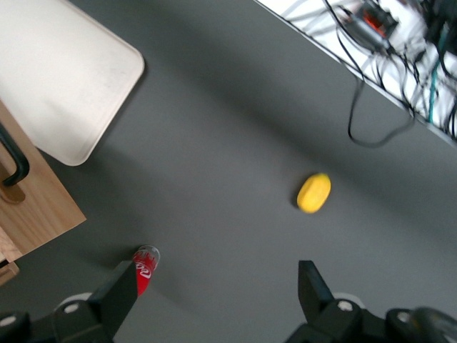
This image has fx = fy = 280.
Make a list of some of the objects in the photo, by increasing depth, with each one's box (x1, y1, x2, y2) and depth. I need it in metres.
white tray: [0, 0, 144, 166], 0.537 m
yellow lemon: [297, 174, 331, 214], 0.558 m

